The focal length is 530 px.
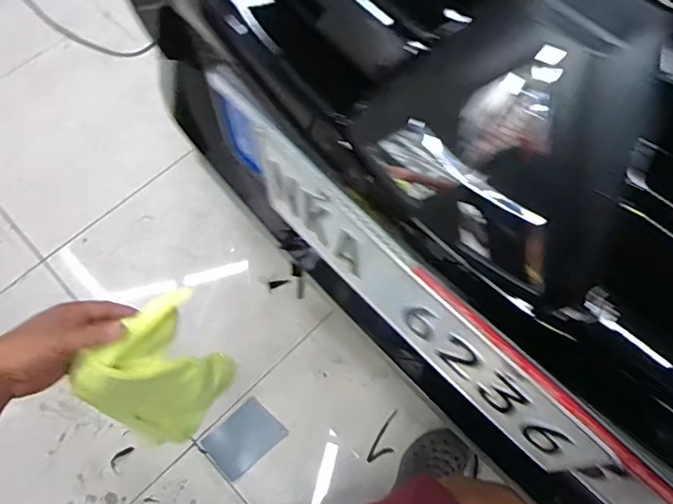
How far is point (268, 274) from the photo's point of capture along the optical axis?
127.2cm

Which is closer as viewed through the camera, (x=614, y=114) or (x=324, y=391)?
(x=614, y=114)

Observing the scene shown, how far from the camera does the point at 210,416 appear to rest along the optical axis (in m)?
1.15

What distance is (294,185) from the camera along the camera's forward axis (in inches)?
19.61

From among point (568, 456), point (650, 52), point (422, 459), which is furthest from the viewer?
point (422, 459)

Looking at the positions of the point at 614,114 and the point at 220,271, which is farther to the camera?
the point at 220,271

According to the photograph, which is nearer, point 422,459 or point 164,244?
point 422,459

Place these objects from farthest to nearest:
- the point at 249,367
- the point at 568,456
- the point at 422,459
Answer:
1. the point at 249,367
2. the point at 422,459
3. the point at 568,456

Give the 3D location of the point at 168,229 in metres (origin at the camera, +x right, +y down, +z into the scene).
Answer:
(-0.435, -0.058, 1.370)

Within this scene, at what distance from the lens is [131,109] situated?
1.59 metres

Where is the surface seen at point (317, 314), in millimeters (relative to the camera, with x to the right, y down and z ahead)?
(-43, 143, 1211)

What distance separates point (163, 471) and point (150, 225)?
23.79 inches

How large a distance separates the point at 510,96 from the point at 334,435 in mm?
947

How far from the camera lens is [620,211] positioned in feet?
0.96

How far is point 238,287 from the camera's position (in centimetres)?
127.5

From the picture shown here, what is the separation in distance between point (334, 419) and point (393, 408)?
0.420 ft

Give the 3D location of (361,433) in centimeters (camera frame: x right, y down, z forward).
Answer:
(5.3, 38.7, 112.6)

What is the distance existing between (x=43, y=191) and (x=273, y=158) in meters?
1.23

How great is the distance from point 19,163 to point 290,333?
97.7 centimetres

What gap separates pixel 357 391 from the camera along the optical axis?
3.779 ft

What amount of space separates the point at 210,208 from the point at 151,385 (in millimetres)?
811

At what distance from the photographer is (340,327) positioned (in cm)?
119.3

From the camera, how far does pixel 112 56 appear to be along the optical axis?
5.472ft
